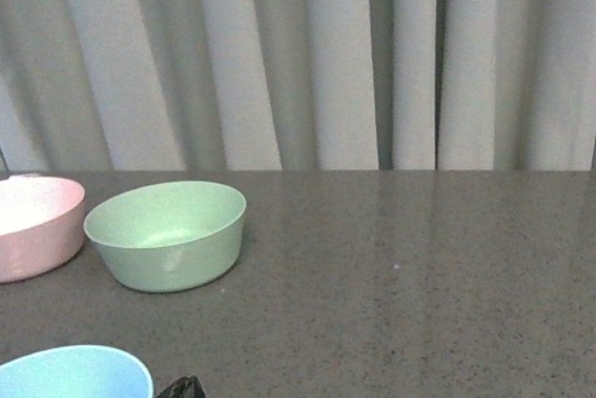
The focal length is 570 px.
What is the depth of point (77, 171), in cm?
65.2
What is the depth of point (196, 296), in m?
0.41
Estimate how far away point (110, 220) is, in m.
0.45
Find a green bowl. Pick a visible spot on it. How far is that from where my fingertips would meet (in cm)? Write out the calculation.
Where the fingertips would meet: at (415, 388), depth ≈ 10.0 cm
Green bowl: at (140, 233), depth ≈ 47.3 cm
Ahead = object depth − fingertip depth = 47.3 − 10.0 = 37.3 cm
Right of the fingertips ≈ -20.1 cm
Down from the fingertips ≈ -4.5 cm
Distance = √(ahead² + right² + down²) = √(37.3² + (-20.1)² + (-4.5)²) = 42.6 cm
